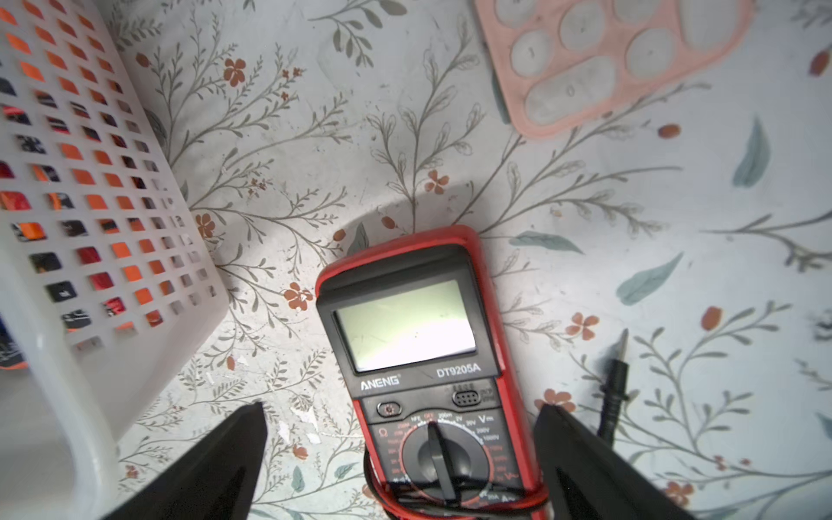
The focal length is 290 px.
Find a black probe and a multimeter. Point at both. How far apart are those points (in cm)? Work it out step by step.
Black probe: at (613, 388), depth ≈ 14.8 cm
Multimeter: at (408, 311), depth ≈ 14.1 cm
Gap across the image ≈ 11.1 cm
Depth gap = 14.8 - 14.1 = 0.7 cm
Distance = √(gap across the image² + depth gap²) = √(11.1² + 0.7²) = 11.1 cm
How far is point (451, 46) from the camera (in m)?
0.140
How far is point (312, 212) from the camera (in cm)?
17.5
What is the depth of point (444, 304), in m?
0.136
